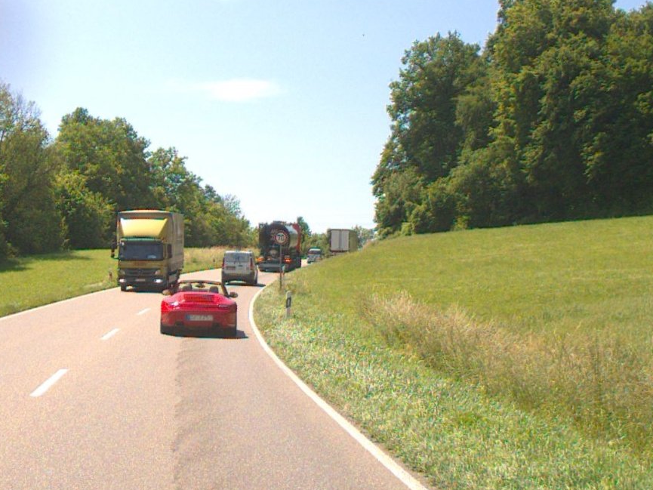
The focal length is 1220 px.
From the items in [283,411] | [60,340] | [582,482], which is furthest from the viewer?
[60,340]

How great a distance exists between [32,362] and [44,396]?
538cm

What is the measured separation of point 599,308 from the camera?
131 feet

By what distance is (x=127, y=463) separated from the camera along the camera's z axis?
9752 millimetres

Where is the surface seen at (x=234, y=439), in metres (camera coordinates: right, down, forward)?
(-0.86, 1.74, 11.42)

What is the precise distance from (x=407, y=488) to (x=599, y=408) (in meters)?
6.55

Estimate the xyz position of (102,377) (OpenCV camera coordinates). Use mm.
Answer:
(-3260, 1846, 17539)

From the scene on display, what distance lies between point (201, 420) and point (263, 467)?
315 cm

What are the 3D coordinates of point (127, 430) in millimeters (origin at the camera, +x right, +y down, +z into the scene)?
(-1953, 1739, 11808)

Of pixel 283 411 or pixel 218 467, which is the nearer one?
pixel 218 467

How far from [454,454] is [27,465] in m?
3.41

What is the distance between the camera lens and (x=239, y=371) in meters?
19.5

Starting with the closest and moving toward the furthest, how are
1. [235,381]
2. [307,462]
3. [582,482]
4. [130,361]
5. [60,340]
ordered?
[582,482], [307,462], [235,381], [130,361], [60,340]

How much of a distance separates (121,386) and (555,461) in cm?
847

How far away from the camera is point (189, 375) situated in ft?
60.5

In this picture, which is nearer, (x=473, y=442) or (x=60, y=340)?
(x=473, y=442)

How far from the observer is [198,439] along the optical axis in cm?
1140

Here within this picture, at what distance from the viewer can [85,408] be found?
1362cm

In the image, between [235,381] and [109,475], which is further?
[235,381]

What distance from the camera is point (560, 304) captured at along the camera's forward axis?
4621cm

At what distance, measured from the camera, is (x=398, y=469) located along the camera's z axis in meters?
10.0

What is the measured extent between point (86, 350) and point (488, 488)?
15.7m

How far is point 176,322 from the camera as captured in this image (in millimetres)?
27738
